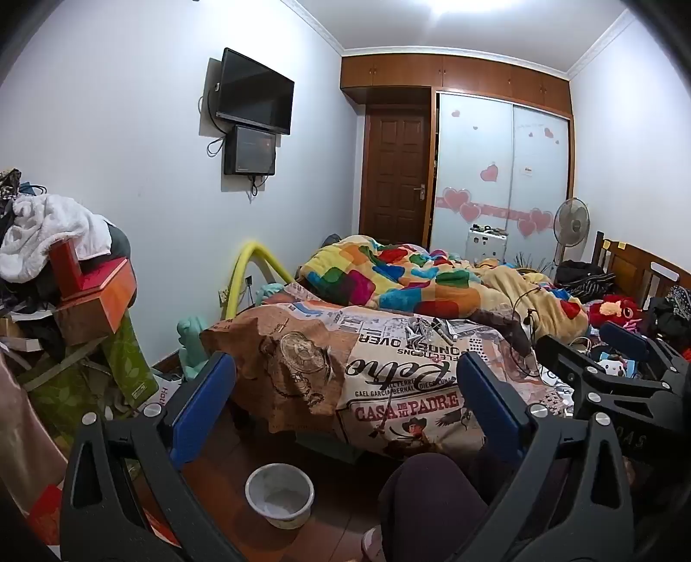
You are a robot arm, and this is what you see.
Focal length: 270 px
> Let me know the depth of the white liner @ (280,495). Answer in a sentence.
That's 0.62 metres.
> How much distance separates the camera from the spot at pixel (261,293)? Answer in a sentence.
That's 1.22 metres.
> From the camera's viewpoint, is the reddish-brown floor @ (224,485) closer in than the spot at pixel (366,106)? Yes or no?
yes
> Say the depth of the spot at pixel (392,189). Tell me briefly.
Around 3.22 metres.
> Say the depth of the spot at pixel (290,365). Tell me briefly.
Roughly 0.63 metres from the viewpoint.
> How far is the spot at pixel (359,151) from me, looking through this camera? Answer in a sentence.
Its depth is about 3.19 metres.
